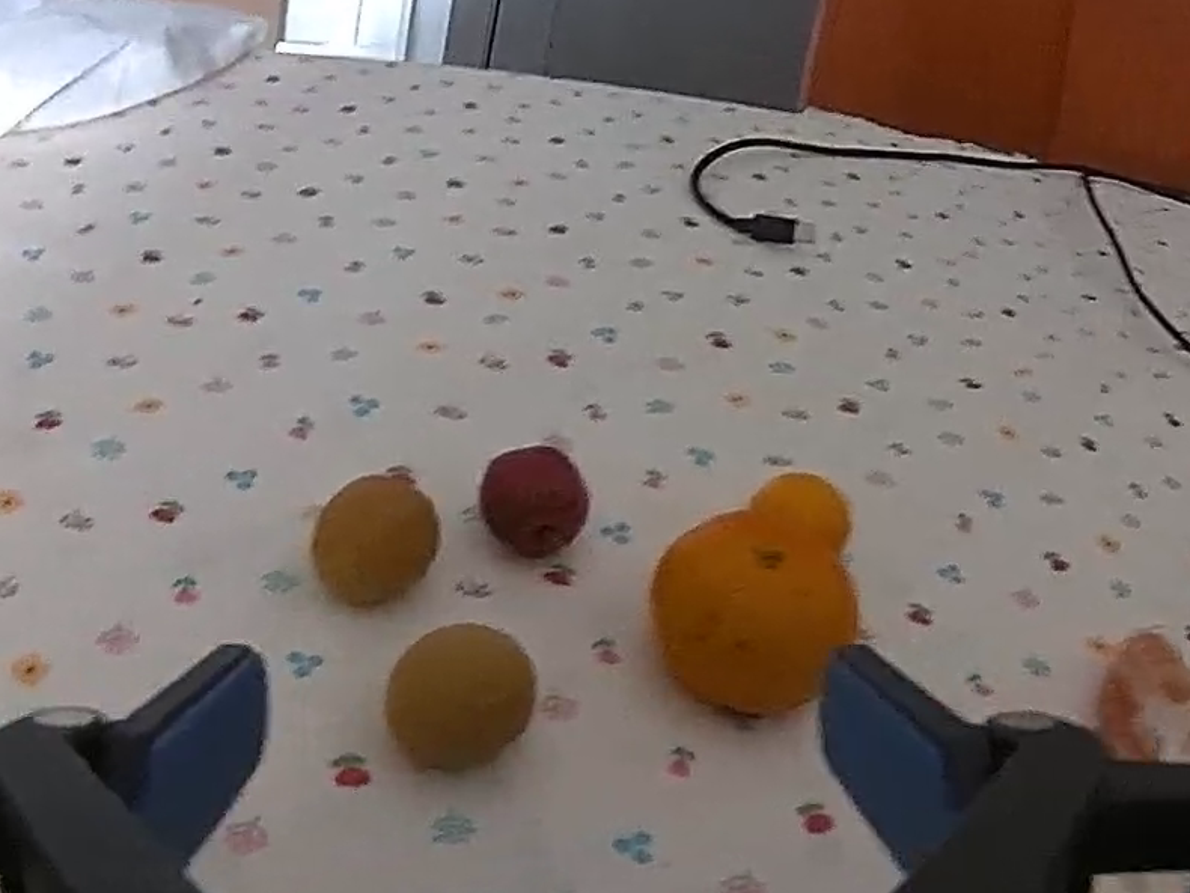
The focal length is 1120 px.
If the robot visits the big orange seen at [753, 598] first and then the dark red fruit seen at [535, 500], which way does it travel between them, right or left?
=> Left
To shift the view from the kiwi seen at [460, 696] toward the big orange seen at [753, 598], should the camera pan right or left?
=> Right
